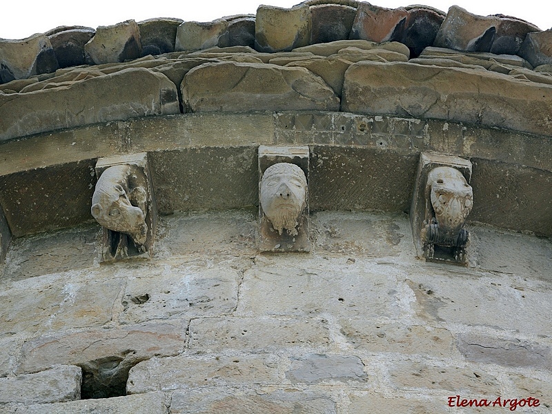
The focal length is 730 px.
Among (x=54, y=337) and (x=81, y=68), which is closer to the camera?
(x=54, y=337)

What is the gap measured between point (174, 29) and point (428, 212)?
215 centimetres

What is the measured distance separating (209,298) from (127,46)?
6.66 ft

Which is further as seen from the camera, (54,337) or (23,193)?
(23,193)

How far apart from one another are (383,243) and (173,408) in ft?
5.15

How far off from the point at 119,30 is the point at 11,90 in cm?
78

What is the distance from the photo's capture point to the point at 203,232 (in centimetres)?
406

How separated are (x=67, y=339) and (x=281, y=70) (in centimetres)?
191

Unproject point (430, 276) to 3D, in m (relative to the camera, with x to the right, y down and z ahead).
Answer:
(0.79, 0.35, 3.74)

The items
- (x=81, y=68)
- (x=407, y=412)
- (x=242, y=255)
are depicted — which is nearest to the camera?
(x=407, y=412)

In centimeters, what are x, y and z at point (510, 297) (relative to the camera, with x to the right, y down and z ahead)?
(117, 45, 366)

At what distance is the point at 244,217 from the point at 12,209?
132 centimetres

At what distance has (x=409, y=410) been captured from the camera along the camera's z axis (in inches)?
114

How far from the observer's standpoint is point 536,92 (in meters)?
4.17

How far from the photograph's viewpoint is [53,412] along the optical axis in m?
2.93

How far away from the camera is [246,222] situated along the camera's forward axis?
4125mm

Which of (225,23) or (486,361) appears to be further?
(225,23)

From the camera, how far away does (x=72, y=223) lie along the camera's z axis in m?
4.20

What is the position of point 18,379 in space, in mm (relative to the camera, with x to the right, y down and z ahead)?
(-1101, 740, 3146)

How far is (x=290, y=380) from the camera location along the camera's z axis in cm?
304

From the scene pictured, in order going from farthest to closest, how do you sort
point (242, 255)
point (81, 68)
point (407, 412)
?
point (81, 68) → point (242, 255) → point (407, 412)

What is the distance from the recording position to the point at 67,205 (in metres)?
4.16

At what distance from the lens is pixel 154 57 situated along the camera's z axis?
4738 mm
